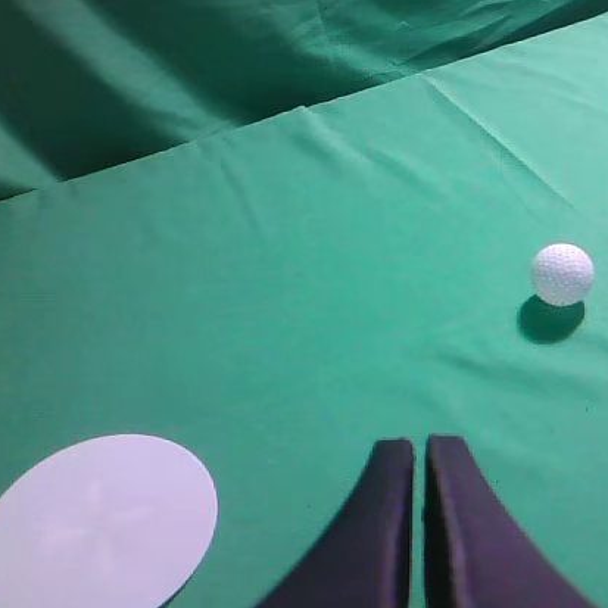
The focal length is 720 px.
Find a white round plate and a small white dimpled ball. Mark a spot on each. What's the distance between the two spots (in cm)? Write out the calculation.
White round plate: at (96, 536), depth ≈ 37.8 cm
Small white dimpled ball: at (564, 274), depth ≈ 44.9 cm
Difference across the image ≈ 29.3 cm
Depth difference = 44.9 − 37.8 = 7.1 cm
Straight-line distance = √(difference across the image² + depth difference²) = √(29.3² + 7.1²) = 30.1 cm
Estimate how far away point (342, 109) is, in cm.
72.2
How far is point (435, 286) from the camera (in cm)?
50.3
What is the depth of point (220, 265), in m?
0.552
